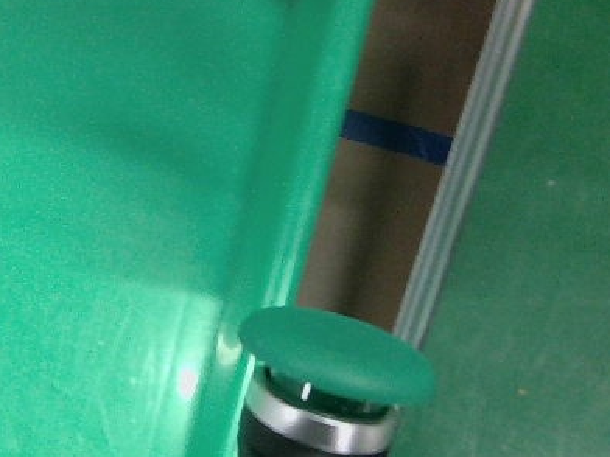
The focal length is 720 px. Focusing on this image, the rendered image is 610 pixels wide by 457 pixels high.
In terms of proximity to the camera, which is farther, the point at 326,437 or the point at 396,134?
the point at 396,134

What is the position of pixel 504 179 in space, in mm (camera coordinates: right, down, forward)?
(50, -12, 187)

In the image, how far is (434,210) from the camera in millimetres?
208

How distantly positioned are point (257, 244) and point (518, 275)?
8.5cm

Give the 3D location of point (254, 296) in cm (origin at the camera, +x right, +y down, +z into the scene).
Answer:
(-1.7, 2.2, 23.4)

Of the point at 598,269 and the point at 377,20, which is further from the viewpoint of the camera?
the point at 377,20

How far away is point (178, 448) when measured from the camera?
0.852 ft

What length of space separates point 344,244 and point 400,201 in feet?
0.08

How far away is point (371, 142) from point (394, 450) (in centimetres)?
10.6

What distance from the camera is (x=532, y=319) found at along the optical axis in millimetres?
193

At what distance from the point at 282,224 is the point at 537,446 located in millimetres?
96

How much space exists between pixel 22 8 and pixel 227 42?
6.9cm

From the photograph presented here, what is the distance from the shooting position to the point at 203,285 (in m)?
0.25

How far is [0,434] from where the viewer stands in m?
0.25

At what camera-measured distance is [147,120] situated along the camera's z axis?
9.45 inches

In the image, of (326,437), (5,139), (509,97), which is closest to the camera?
(326,437)

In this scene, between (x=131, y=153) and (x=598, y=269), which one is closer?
(x=598, y=269)

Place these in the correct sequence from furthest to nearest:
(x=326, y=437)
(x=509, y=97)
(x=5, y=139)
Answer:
(x=5, y=139), (x=509, y=97), (x=326, y=437)

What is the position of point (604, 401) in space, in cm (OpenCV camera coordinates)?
(8.0, 4.6, 19.8)

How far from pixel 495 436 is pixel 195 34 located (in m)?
0.15

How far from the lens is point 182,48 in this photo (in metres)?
0.24

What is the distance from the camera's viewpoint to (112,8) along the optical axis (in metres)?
0.23

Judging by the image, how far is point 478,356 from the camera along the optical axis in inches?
7.63
